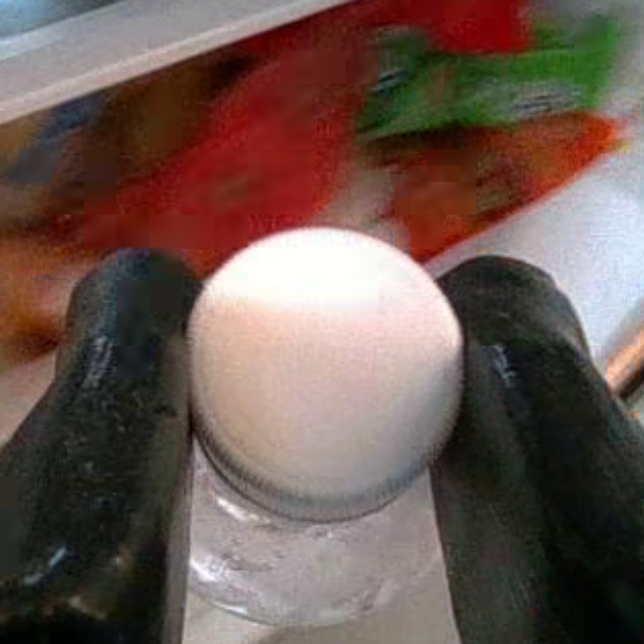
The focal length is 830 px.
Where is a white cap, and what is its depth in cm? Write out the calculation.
Position in the image: (326, 344)
Opposite edges: (327, 230), (327, 518)
Apparent size = 518 − 230 = 288 px
True size ≈ 2.9 cm
Distance from the camera = focal length × true size ÷ apparent size = 830 × 2.9 ÷ 288 = 8.4 cm
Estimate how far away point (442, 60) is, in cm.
44.8
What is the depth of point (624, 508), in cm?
6.0
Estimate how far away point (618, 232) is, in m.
0.603
